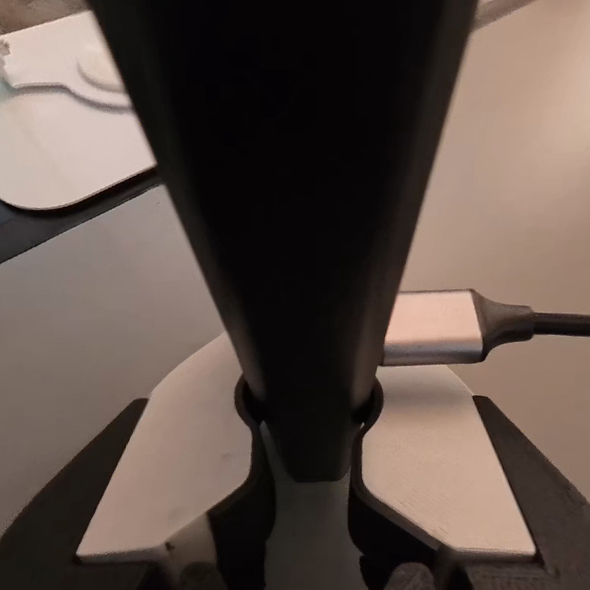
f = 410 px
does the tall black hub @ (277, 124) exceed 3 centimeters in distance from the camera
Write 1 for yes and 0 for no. 1
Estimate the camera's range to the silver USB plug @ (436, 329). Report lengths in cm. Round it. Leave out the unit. 9
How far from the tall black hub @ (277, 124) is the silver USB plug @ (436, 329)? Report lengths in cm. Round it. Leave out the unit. 6
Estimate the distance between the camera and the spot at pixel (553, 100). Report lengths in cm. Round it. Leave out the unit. 32
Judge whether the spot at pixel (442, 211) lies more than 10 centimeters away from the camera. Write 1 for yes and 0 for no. 1
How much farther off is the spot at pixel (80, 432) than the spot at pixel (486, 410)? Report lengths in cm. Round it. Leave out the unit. 8
